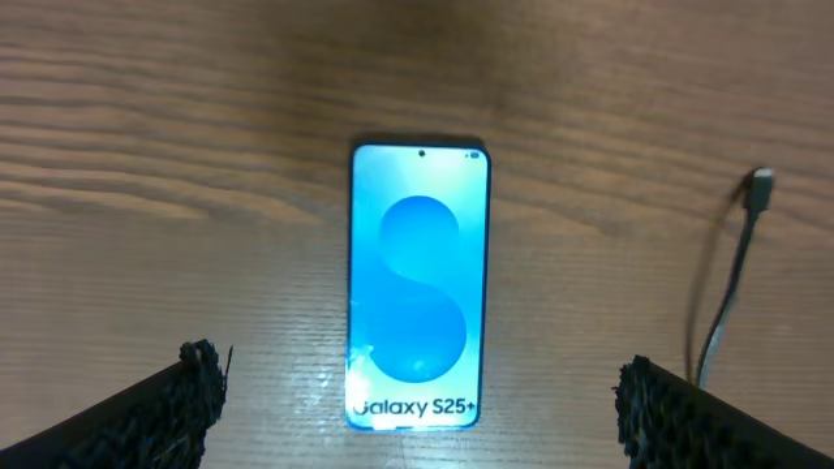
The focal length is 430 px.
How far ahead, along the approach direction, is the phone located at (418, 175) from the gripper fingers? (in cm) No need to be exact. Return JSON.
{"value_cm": 14}

